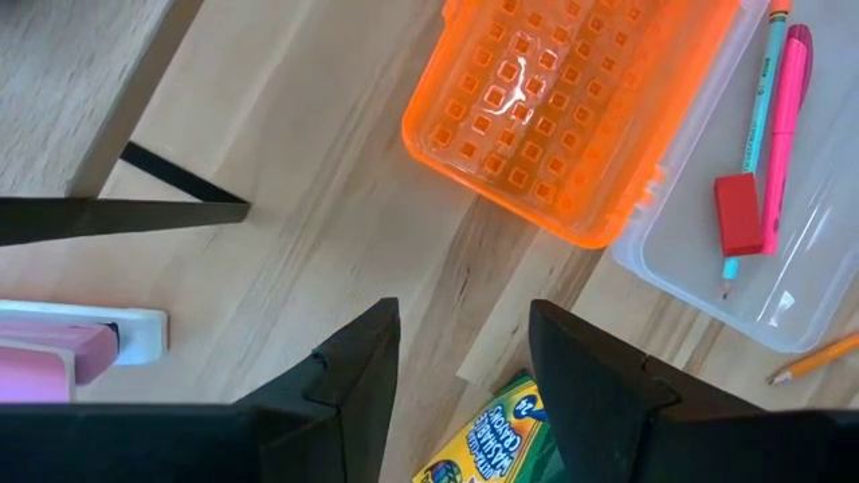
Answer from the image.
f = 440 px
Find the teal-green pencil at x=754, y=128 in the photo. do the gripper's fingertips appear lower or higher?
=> lower
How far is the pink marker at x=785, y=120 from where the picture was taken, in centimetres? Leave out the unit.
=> 26.4
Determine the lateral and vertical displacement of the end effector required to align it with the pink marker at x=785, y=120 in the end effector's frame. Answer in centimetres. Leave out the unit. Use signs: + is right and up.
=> [20.6, 3.8]
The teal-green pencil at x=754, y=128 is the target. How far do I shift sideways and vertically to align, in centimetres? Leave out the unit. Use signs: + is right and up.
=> [19.1, 3.2]
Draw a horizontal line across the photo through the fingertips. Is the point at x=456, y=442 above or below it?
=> below
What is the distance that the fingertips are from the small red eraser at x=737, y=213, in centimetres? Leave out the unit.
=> 23.9
